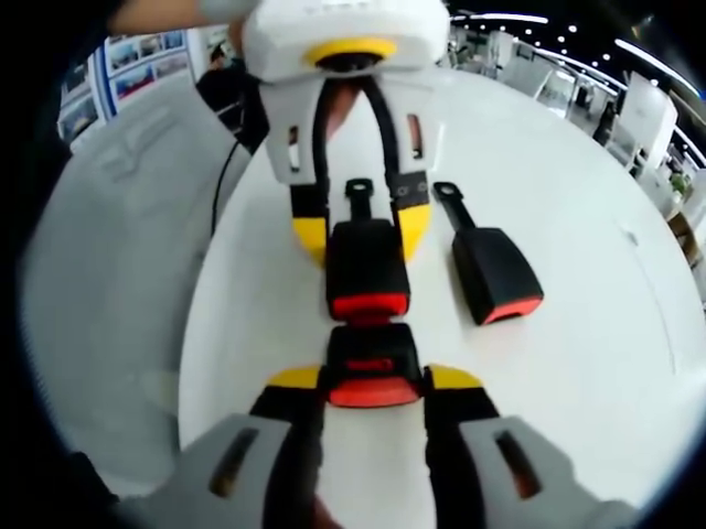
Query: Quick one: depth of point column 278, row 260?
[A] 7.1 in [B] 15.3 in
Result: A
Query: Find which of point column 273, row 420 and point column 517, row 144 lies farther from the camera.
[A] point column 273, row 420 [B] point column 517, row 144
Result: B
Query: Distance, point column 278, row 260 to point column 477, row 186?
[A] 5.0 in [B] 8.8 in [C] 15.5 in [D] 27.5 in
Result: B
